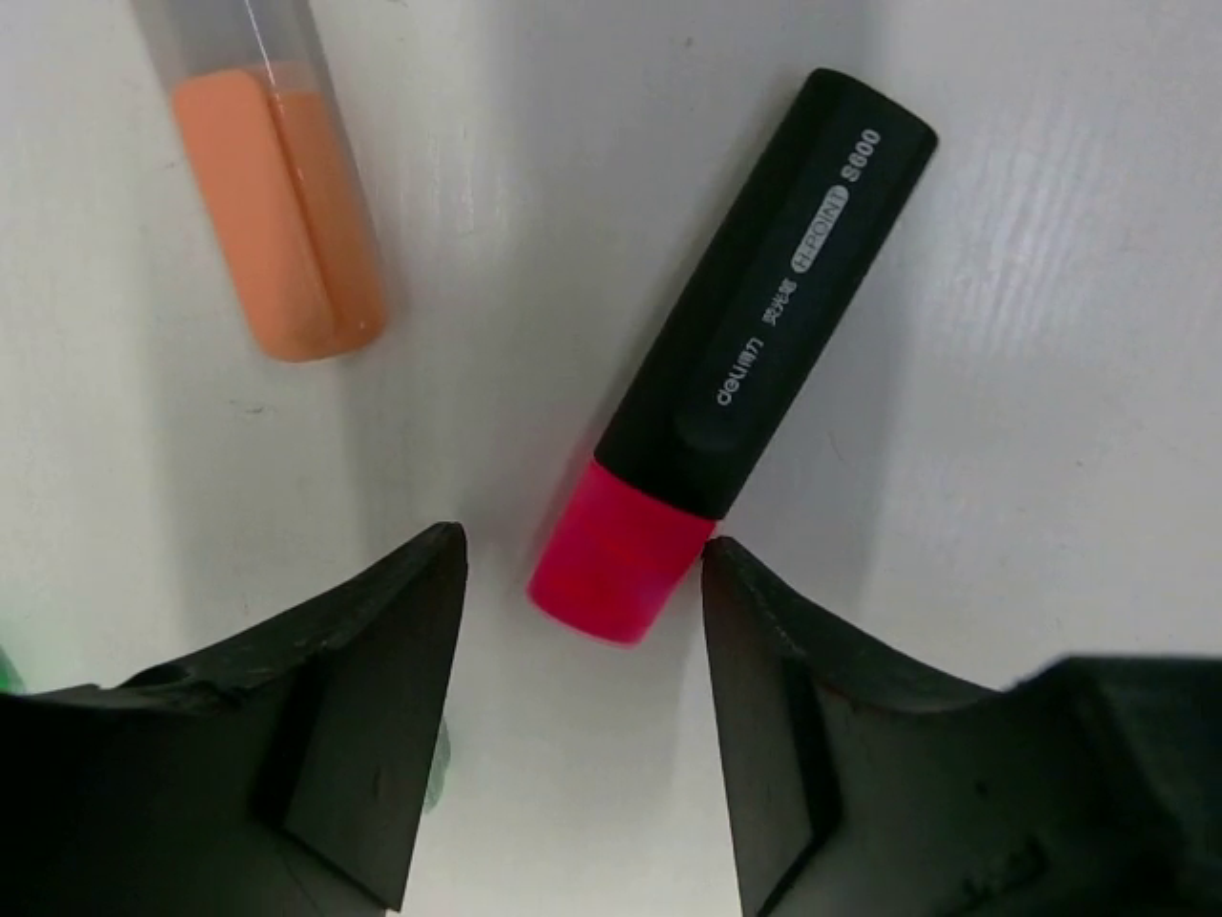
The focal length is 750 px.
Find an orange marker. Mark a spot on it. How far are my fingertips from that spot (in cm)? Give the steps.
Where the fingertips would meet: pixel (580, 549), depth ≈ 14.9 cm
Orange marker: pixel (264, 144), depth ≈ 11.4 cm
Ahead = object depth - fingertip depth = 11.4 - 14.9 = -3.5 cm
Right of the fingertips ≈ -4.7 cm
Down from the fingertips ≈ -6.6 cm
Distance = sqrt(ahead^2 + right^2 + down^2) = sqrt((-3.5)^2 + (-4.7)^2 + (-6.6)^2) = 8.8 cm
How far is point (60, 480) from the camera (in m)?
0.153
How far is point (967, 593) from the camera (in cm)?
15.6
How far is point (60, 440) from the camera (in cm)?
15.0
